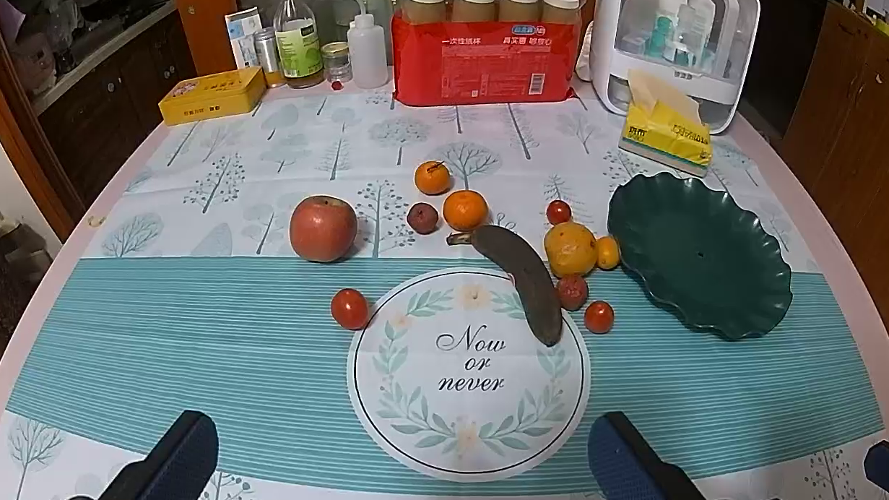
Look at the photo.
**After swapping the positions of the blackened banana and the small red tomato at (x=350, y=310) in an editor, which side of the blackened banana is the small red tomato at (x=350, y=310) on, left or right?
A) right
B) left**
A) right

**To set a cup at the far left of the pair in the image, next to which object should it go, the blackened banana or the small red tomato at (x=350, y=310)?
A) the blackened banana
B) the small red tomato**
B) the small red tomato

